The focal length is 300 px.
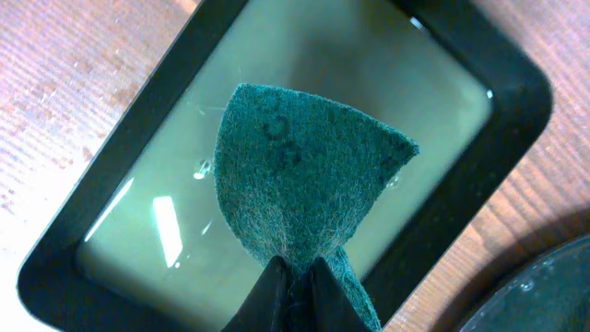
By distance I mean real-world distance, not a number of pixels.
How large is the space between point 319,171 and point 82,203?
146 millimetres

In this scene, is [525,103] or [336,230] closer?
[336,230]

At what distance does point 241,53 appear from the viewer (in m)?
0.182

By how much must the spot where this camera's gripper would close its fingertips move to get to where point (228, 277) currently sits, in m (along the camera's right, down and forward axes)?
(-0.047, 0.042, 0.111)

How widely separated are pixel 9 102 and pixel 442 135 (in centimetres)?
27.1

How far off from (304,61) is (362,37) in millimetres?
40

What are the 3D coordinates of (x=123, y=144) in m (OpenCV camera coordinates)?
(-0.095, -0.012, 0.164)

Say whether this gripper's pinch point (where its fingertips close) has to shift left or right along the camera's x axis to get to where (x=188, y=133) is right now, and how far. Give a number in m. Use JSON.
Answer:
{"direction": "left", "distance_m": 0.067}

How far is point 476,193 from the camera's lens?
18.1 cm

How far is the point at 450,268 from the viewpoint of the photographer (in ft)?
0.751

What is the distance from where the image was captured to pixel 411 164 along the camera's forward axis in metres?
0.208

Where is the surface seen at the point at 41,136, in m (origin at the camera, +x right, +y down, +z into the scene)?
(-0.154, -0.018, 0.178)

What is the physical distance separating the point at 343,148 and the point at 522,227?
8.62 inches

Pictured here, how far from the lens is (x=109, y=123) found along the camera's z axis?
0.181 metres

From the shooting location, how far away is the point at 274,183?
8.9 centimetres

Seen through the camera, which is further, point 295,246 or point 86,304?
point 86,304

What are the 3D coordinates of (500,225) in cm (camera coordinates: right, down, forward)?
(15.6, 4.5, 22.7)

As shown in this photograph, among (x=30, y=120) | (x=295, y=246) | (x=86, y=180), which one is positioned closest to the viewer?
(x=295, y=246)

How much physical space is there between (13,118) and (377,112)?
22.2 cm

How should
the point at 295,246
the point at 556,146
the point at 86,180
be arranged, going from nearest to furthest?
1. the point at 295,246
2. the point at 86,180
3. the point at 556,146

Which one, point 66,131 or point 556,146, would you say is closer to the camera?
point 66,131

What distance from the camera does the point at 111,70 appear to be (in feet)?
0.580

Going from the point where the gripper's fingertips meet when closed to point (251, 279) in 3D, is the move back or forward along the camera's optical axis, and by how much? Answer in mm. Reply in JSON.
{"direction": "forward", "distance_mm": 113}

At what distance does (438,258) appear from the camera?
0.175 metres

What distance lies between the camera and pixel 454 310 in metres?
0.236

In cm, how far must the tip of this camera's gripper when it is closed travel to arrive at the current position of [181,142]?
12.6

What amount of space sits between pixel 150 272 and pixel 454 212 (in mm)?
201
